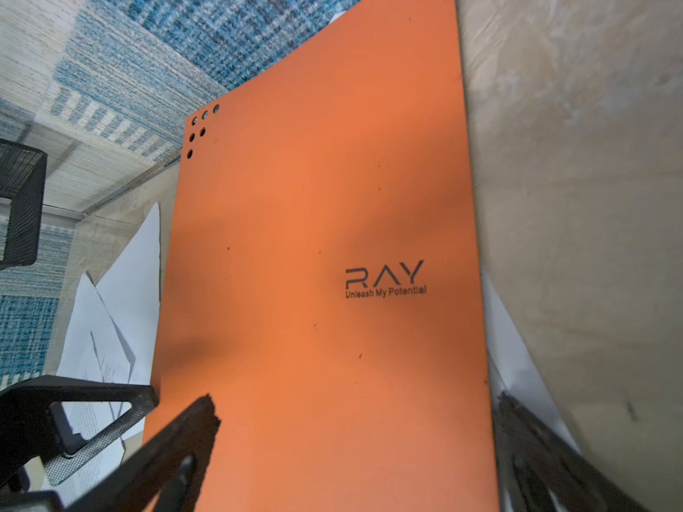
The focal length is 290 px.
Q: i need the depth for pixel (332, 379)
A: It's roughly 0.140 meters from the lens.
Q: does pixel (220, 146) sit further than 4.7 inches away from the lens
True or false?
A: true
